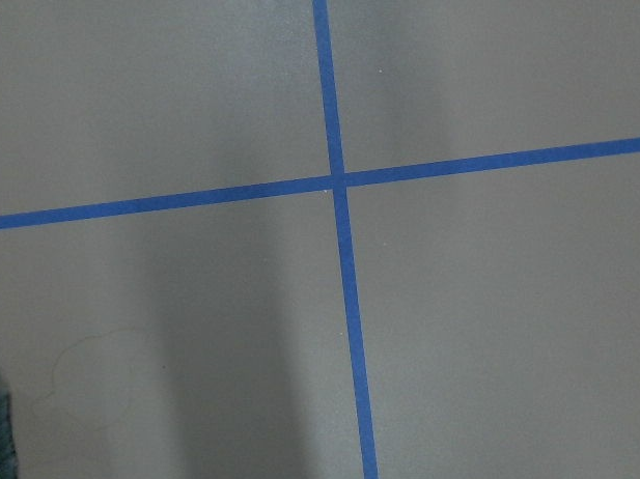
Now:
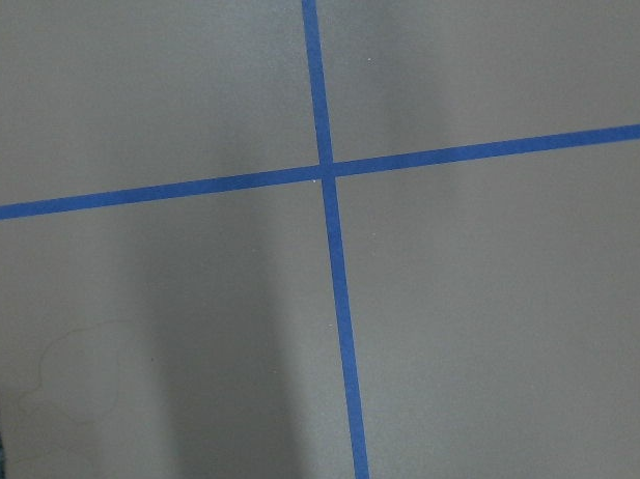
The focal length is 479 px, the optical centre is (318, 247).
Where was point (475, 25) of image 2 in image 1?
[485, 37]
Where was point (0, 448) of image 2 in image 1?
[13, 453]
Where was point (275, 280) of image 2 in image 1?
[286, 289]
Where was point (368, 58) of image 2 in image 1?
[379, 70]
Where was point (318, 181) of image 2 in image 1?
[330, 192]
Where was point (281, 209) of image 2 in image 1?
[293, 219]
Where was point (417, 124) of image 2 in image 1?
[428, 136]
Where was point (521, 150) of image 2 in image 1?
[530, 162]
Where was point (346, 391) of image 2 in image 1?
[356, 399]
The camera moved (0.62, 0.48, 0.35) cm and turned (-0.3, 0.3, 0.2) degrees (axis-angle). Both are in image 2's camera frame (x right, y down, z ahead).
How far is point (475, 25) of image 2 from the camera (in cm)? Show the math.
Match in image 1: (485, 37)
Lens distortion: small
Corrected for the turn = (485, 37) rotated by (0.3, -0.3, -0.2) degrees = (482, 34)
Shift in y = 34 - 25 = 9 px, too small to triangulate
Depth by eye: about 33.0 cm
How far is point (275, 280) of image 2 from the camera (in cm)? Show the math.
Match in image 1: (286, 289)
Lens distortion: small
Corrected for the turn = (286, 289) rotated by (0.3, -0.3, -0.2) degrees = (284, 287)
Shift in x = 284 - 275 = 9 px, too small to triangulate
Depth by eye: about 34.1 cm
